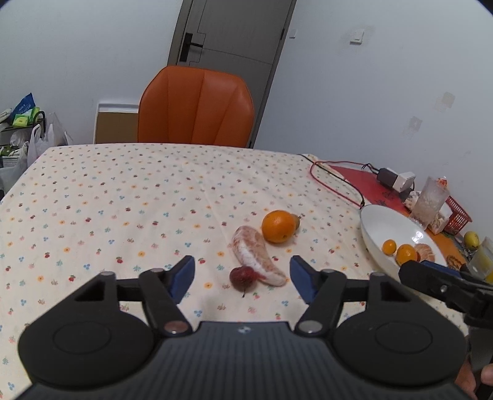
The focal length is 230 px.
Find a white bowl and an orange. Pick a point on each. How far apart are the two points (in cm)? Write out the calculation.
White bowl: at (382, 224), depth ≈ 38.3 cm
Orange: at (279, 224), depth ≈ 27.8 cm
Offset in the image plane ≈ 22.3 cm
Depth offset = 38.3 - 27.8 = 10.5 cm
Distance = √(offset in the image plane² + depth offset²) = √(22.3² + 10.5²) = 24.6 cm
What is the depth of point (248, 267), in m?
0.225
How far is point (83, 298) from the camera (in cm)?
6.8
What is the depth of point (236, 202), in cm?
35.4
